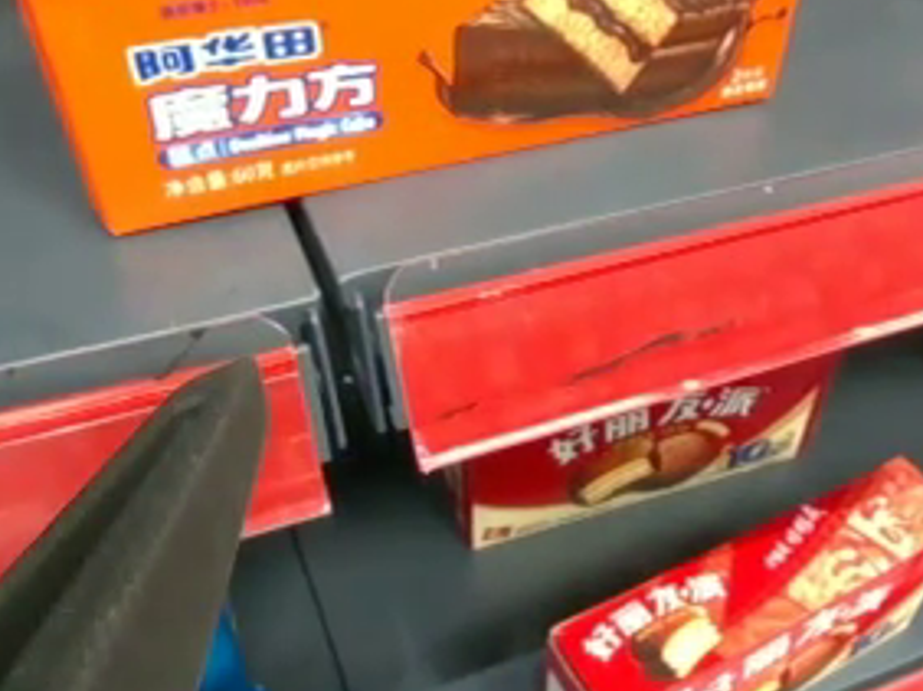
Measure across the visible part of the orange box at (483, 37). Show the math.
True span ≈ 17.5 cm
Endpoints: (34, 37), (787, 37)
Span in the image = 787 - 34 = 753 px
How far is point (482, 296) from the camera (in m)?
0.24
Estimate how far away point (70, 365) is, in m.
0.22
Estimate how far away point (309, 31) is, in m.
0.23
